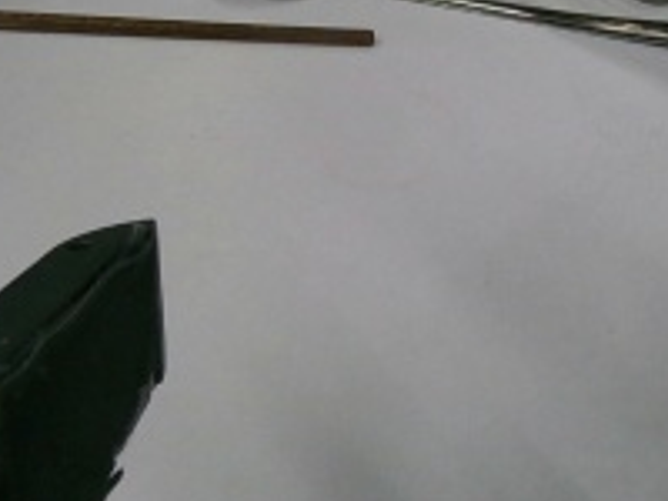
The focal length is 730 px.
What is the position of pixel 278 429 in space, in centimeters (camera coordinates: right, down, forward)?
(-1.1, 3.7, 15.6)

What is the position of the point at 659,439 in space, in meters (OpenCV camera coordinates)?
(0.062, 0.036, 0.137)

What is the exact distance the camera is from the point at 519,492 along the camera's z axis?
13.7 centimetres

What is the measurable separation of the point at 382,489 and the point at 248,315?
0.176ft

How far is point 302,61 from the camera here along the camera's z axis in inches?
9.22

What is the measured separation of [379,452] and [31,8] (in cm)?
23.7

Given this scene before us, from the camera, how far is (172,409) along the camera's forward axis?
16.4 centimetres

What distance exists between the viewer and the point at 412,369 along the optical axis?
0.516ft

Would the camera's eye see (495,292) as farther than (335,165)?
No

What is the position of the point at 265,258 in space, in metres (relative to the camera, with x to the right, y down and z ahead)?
(-0.017, 0.002, 0.185)

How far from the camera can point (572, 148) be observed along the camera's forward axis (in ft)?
0.61

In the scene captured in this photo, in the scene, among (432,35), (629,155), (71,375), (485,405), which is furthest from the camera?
(432,35)

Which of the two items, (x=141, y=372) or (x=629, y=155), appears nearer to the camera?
(x=141, y=372)

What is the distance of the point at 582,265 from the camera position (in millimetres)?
164

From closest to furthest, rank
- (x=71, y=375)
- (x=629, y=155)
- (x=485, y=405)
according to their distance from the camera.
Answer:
(x=71, y=375) < (x=485, y=405) < (x=629, y=155)

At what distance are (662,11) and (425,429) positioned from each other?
0.15 meters

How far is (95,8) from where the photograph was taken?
28.2cm

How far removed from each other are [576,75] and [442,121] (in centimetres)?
4.2

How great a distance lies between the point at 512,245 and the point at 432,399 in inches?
1.72

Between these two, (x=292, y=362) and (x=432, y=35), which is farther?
(x=432, y=35)

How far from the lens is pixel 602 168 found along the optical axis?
180 millimetres

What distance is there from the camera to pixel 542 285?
0.16 metres

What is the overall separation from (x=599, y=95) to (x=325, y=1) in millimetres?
106
